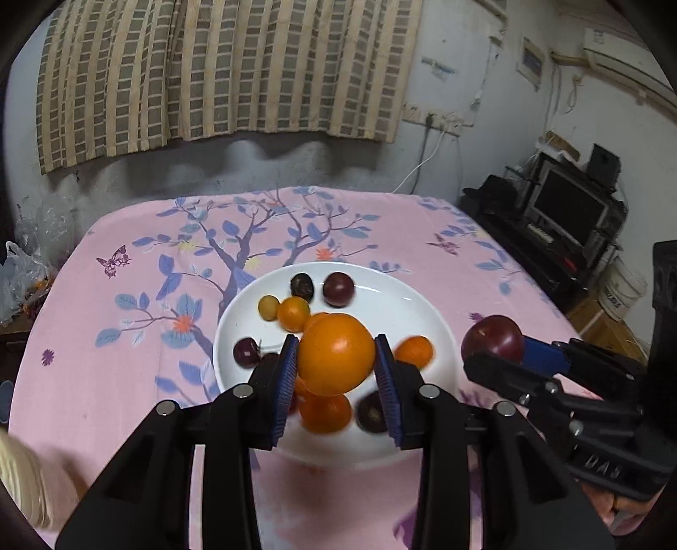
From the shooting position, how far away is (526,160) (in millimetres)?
1110

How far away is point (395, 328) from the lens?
305mm

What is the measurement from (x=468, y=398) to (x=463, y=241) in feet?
1.193

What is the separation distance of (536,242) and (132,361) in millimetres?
1223

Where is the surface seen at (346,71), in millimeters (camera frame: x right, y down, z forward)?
(35, -621, 601)

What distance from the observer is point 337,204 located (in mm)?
532

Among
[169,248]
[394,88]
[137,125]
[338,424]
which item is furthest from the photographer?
[394,88]

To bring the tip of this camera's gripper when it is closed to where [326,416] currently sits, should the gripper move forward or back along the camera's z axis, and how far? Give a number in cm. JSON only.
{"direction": "forward", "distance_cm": 5.0}

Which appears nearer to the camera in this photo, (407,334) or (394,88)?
(407,334)

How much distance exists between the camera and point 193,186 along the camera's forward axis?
0.820m

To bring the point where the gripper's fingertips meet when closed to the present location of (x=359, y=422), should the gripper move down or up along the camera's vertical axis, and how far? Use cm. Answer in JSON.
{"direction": "down", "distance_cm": 9.2}

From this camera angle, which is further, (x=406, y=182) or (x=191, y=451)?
(x=406, y=182)

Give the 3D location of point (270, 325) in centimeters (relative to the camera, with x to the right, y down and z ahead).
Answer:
(-7.1, 5.2, 28.0)

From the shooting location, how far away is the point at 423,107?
870 millimetres

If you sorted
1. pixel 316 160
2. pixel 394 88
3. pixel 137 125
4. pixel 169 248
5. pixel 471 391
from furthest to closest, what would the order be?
pixel 316 160 → pixel 394 88 → pixel 137 125 → pixel 169 248 → pixel 471 391

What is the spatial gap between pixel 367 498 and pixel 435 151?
1220 mm

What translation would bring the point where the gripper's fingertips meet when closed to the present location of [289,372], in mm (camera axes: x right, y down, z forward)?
(-17, 0, -39)

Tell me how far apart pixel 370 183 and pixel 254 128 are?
21.04 inches

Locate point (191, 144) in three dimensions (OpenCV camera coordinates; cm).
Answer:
(-49.8, -46.8, 71.9)

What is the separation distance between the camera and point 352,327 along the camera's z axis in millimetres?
106

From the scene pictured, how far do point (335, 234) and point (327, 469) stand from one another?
354mm

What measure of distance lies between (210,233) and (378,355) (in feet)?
1.223

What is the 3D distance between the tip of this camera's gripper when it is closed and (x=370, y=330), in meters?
0.178

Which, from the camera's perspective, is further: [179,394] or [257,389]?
[179,394]

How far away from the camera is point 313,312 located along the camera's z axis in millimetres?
306

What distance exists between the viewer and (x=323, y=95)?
2.404 ft

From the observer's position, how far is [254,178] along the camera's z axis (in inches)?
34.98
